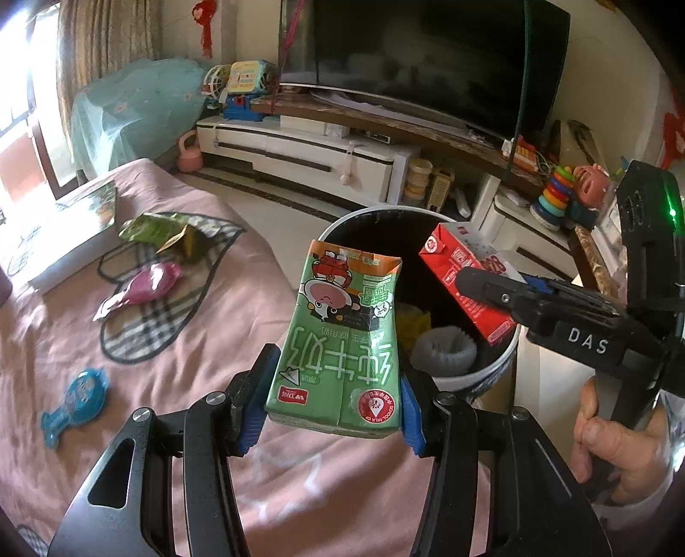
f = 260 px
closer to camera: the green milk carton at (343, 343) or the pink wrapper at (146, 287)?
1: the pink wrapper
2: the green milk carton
2
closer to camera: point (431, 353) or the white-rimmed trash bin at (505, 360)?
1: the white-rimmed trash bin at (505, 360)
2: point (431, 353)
1
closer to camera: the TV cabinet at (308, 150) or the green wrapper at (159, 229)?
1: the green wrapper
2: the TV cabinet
1
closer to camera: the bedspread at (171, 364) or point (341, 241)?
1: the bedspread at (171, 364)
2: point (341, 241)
1
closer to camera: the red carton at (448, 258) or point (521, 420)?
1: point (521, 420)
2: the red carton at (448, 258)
1
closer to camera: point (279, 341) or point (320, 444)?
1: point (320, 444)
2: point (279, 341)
1
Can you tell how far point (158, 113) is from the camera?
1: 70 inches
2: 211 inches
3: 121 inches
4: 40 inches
4
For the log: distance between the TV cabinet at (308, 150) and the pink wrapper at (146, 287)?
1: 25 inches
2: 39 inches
2
